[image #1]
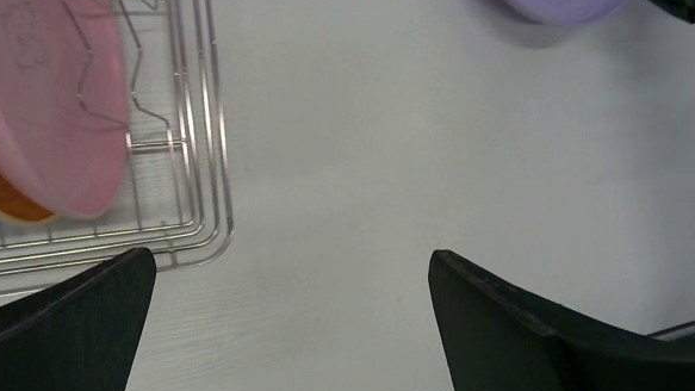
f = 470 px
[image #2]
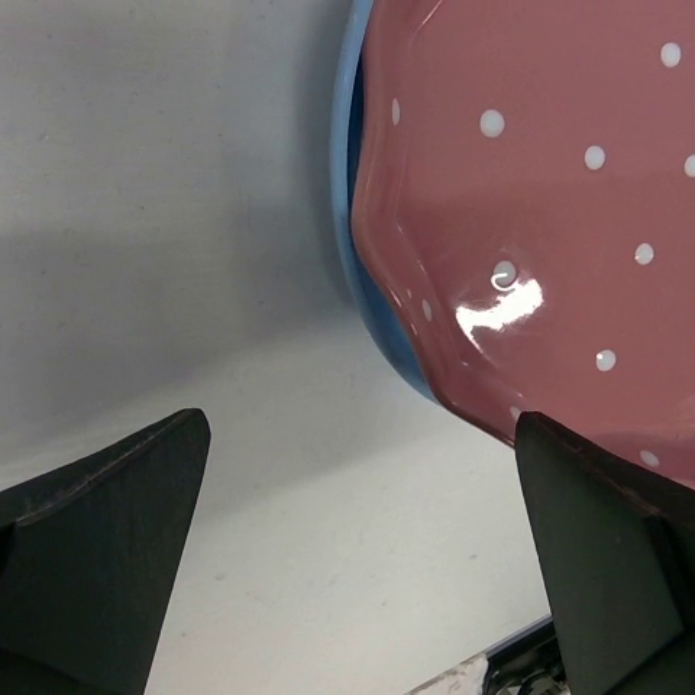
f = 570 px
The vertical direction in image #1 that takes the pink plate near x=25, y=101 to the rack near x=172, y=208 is down.
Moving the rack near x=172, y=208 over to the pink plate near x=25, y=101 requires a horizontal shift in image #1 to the left.
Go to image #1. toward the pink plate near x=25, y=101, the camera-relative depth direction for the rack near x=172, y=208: closer
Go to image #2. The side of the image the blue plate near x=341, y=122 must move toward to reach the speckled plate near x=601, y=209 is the right.
